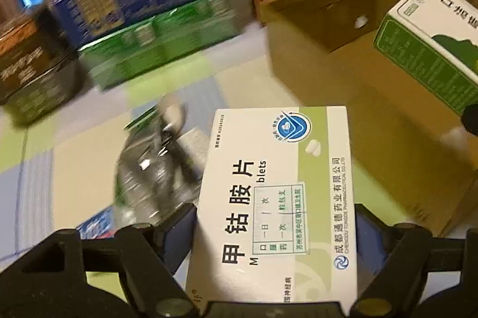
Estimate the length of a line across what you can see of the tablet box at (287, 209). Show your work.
Actual span ≈ 6.6 cm
Edges: (198, 209), (354, 209)
Span in the image = 354 - 198 = 156 px
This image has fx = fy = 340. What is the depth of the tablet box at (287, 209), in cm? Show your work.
Distance from the camera = focal length · actual span / span in the image = 340 · 6.6 / 156 = 14.4 cm
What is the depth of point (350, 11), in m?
0.510
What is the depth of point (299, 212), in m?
0.137
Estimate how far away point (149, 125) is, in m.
0.411
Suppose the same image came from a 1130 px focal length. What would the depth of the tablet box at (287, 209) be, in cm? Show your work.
Distance from the camera = focal length · actual span / span in the image = 1130 · 6.6 / 156 = 47.8 cm
